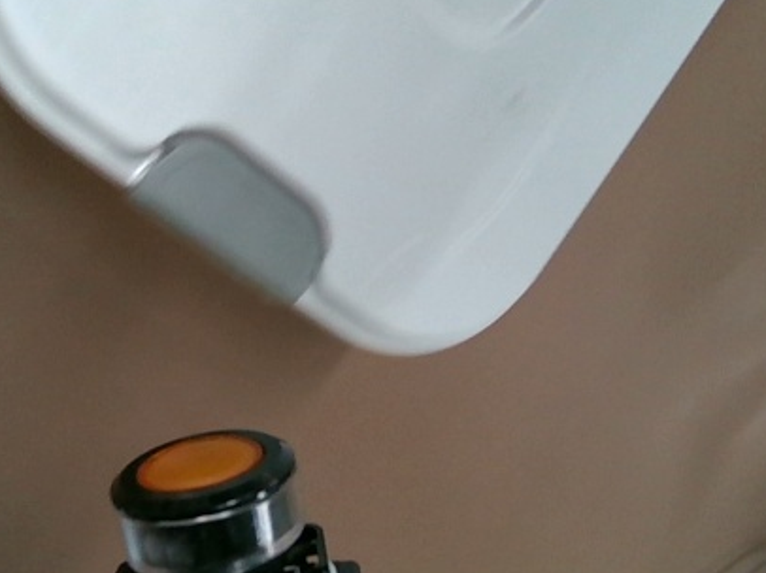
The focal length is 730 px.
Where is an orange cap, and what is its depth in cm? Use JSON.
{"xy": [206, 504], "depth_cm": 12.9}
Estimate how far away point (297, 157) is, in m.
0.235
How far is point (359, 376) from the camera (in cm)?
44.5
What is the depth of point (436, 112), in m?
0.250
